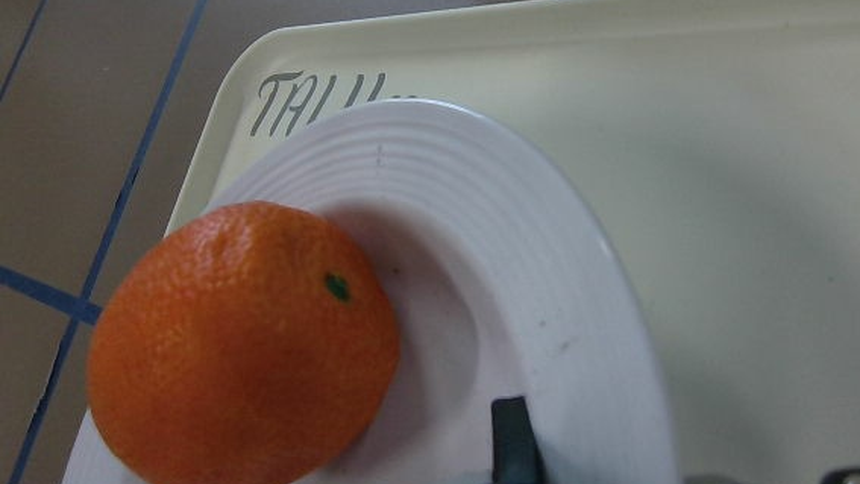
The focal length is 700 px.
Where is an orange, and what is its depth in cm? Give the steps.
Location: (244, 352)
Endpoints: (172, 234), (304, 473)
Size in the image = √((304 - 172)² + (473 - 234)²) = 273 px
Physical size ≈ 6.7 cm
Depth = focal length · physical size / size in the image = 700 · 6.7 / 273 = 17.2 cm
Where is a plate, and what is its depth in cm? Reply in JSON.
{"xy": [501, 272], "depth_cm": 14.1}
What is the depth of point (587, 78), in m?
0.22
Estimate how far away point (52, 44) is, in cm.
50.7
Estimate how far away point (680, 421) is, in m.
0.17
